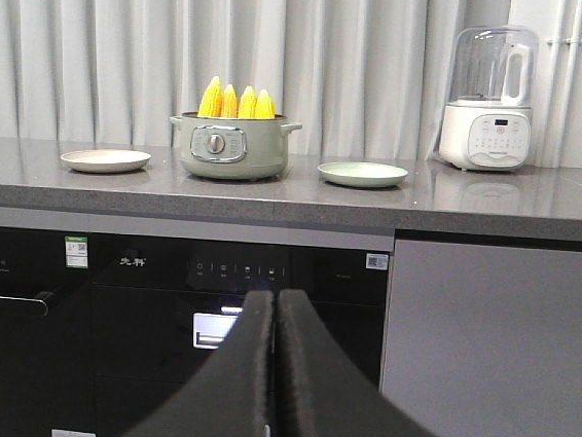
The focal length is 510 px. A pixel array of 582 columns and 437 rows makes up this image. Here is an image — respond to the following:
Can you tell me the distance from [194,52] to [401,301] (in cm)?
95.9

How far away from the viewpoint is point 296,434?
0.08m

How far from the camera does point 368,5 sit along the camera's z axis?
140.2cm

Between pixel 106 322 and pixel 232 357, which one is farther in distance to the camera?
pixel 106 322

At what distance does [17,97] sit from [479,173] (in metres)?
1.40

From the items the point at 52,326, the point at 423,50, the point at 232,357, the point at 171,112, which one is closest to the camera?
the point at 232,357

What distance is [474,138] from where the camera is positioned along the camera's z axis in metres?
1.29

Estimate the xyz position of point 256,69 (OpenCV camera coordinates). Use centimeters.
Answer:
(-10.2, -44.0, 149.8)

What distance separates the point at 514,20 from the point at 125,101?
115.0 centimetres

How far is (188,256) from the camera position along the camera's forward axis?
1.00 metres

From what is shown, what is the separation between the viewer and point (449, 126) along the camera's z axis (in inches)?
54.01

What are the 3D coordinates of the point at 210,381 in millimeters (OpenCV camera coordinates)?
(-12, 25, 79)

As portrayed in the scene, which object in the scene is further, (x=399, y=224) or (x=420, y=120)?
(x=420, y=120)

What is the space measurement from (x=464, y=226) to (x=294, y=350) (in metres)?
0.88

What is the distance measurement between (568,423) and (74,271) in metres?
1.01

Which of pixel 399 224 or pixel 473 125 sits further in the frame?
pixel 473 125

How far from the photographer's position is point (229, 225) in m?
0.97

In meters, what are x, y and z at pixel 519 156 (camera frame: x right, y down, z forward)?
(0.571, -0.155, 1.301)

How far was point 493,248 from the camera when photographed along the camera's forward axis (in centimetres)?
93.1

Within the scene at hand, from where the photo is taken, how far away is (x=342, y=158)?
1.51m

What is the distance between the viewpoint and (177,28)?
149.9 centimetres

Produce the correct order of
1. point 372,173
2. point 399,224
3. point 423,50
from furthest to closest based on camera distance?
point 423,50 > point 372,173 > point 399,224

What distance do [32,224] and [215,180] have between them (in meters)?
0.37
